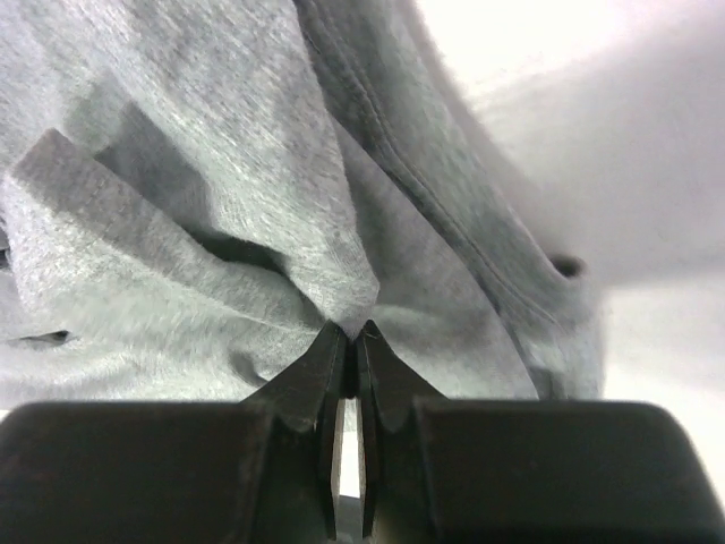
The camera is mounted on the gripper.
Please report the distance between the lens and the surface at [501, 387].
Roughly 0.139 m.
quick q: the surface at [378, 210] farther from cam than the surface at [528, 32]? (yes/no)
Yes.
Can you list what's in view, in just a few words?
Grey fabric, black gripper fingers, pale surface
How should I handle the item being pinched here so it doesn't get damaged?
Grip it gently and lift it slowly so it doesn't snag or stretch.
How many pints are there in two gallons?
16 pints
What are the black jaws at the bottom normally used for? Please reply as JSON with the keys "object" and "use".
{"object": "gripper jaws", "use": "grasping and holding things"}
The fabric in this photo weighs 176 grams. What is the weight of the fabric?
176 grams
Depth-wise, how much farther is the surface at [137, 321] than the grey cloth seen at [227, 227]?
Roughly 0.047 m.
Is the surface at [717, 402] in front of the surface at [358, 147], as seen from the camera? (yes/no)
No.
